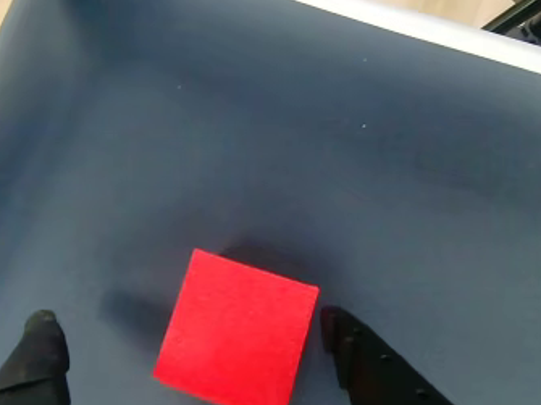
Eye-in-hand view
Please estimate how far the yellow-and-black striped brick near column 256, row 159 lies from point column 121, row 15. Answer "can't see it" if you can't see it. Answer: can't see it
